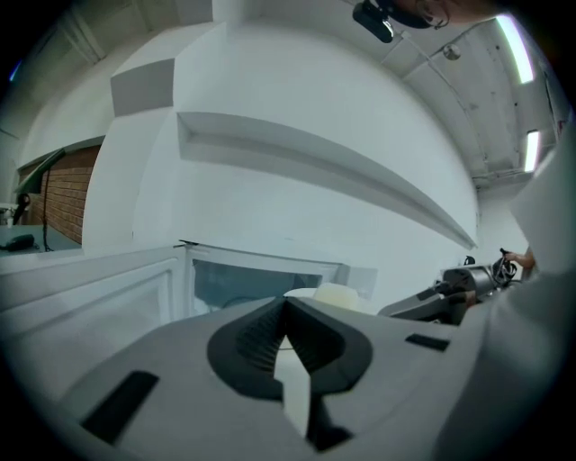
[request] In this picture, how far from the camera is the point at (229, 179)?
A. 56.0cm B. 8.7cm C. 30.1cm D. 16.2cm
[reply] A
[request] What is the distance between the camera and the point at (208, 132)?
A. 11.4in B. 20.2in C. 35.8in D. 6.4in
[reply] B
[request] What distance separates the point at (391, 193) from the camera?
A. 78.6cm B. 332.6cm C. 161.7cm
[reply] A
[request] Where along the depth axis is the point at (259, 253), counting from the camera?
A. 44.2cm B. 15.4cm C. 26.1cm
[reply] C
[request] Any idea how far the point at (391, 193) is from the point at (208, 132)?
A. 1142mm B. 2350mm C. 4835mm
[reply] A
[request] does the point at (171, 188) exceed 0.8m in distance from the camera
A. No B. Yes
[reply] A
